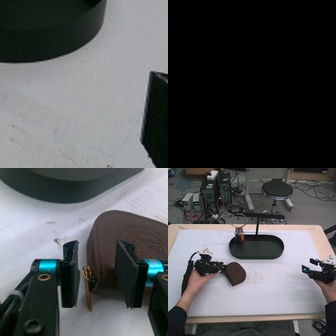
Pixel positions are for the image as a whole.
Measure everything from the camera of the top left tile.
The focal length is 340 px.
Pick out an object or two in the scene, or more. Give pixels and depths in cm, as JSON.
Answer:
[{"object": "tray", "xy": [3, 46], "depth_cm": 24.8}]

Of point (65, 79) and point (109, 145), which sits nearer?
point (109, 145)

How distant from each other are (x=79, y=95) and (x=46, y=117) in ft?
0.10

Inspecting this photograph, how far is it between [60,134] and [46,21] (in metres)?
0.13

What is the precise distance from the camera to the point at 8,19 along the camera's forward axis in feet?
1.00

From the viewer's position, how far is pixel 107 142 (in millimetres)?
209

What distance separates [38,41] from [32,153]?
0.09 m

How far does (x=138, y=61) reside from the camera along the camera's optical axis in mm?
272

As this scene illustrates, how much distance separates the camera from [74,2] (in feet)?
1.10

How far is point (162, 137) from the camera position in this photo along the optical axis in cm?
10.5

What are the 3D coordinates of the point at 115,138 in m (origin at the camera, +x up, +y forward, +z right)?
(-0.034, 0.212, 0.018)

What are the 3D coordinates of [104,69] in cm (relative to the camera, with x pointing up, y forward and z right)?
(1.0, 26.2, 1.4)

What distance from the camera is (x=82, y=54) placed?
0.901 ft

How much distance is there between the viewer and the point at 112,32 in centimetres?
30.1

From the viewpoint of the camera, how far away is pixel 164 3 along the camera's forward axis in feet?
1.13

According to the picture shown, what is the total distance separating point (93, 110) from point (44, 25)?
10.7 cm
